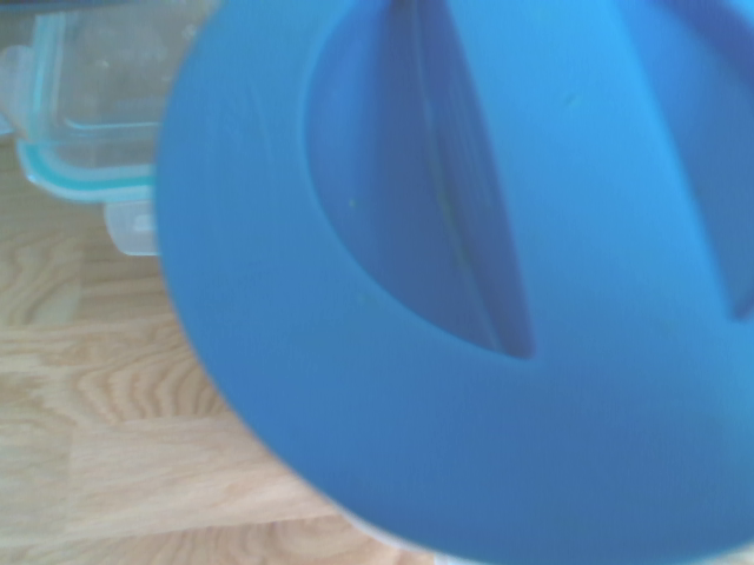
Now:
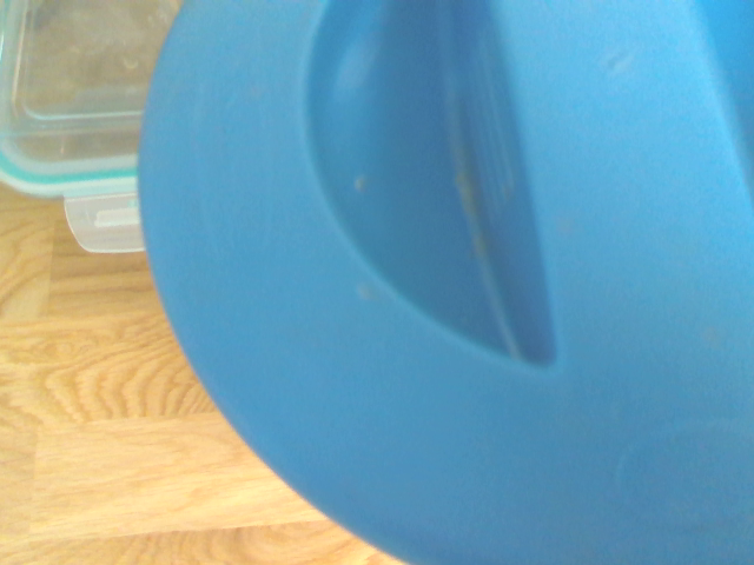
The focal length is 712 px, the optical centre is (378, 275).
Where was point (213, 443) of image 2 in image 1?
[245, 440]
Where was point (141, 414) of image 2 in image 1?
[175, 414]
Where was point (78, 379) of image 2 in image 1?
[111, 380]
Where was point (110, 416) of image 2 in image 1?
[143, 415]
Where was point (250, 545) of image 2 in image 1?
[285, 539]
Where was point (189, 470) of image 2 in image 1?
[222, 467]
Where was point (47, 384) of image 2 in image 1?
[80, 386]
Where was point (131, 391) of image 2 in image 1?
[164, 391]
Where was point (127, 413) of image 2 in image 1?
[161, 413]
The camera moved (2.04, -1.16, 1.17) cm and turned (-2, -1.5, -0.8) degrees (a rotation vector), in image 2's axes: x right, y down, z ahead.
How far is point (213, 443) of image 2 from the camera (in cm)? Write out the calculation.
Match in image 1: (245, 440)
Lens distortion: small
Without the rotation = (245, 440) rotated by (2, 1.5, 0.8) degrees = (263, 412)
Disparity in x = 263 - 213 = 50 px
Pixels from centre = 263 - 378 = -115 px
Depth = (focal length · move right - pixels from centre · move ahead) / disparity = (712 · 2.04 - (-115) · 1.17) / 50 = (1452.48 - (-134.55)) / 50 = 1587.03 / 50 = 31.7 cm
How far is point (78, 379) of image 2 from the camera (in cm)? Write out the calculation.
Match in image 1: (111, 380)
Lens distortion: small
Without the rotation = (111, 380) rotated by (2, 1.5, 0.8) degrees = (132, 350)
Disparity in x = 132 - 78 = 54 px
Pixels from centre = 132 - 378 = -246 px
Depth = (focal length · move right - pixels from centre · move ahead) / disparity = (712 · 2.04 - (-246) · 1.17) / 54 = (1452.48 - (-287.82)) / 54 = 1740.3 / 54 = 32.2 cm
